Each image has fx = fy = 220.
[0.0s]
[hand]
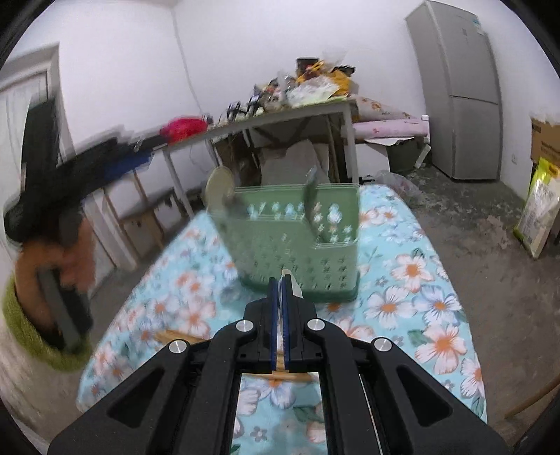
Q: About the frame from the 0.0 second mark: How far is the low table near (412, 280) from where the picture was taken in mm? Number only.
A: 252
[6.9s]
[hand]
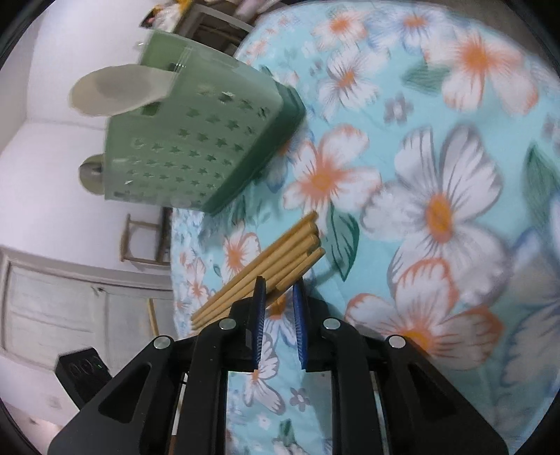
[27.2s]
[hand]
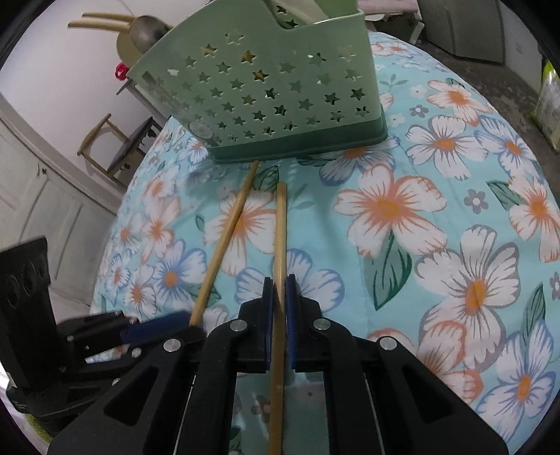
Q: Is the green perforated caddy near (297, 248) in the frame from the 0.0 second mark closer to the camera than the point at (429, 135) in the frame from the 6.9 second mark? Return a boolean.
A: false
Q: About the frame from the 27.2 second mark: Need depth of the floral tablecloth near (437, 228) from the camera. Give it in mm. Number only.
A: 98
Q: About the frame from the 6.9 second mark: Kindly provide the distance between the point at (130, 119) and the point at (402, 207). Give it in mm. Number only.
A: 172
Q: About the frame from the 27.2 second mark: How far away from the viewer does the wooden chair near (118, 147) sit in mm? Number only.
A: 1253
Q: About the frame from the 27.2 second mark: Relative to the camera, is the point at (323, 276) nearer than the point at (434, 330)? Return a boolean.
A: false
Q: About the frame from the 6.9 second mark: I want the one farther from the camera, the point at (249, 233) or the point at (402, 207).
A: point at (249, 233)
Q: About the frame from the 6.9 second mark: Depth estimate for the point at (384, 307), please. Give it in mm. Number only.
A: 84
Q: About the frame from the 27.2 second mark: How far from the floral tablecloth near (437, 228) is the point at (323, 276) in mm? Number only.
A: 73
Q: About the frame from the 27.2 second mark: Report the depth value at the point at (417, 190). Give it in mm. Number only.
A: 114
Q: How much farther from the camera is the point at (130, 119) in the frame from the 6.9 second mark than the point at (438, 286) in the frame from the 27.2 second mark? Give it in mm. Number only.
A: 23
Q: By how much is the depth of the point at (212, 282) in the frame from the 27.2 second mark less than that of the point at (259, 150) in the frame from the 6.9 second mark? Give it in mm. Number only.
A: 30
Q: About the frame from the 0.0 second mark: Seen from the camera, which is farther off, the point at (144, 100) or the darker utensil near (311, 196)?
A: point at (144, 100)
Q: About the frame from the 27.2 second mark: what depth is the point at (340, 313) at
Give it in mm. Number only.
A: 105
